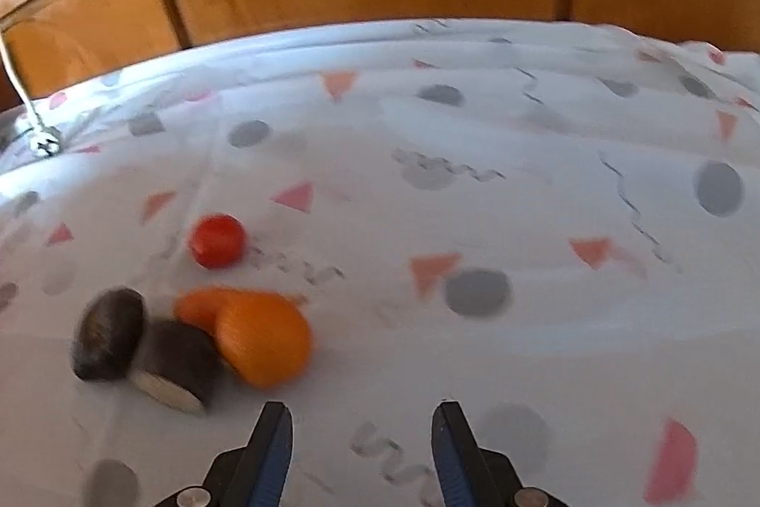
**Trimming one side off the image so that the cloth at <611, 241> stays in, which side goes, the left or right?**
Left.

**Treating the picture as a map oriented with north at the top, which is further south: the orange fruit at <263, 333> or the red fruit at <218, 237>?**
The orange fruit.

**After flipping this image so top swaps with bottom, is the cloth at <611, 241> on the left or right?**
Right.

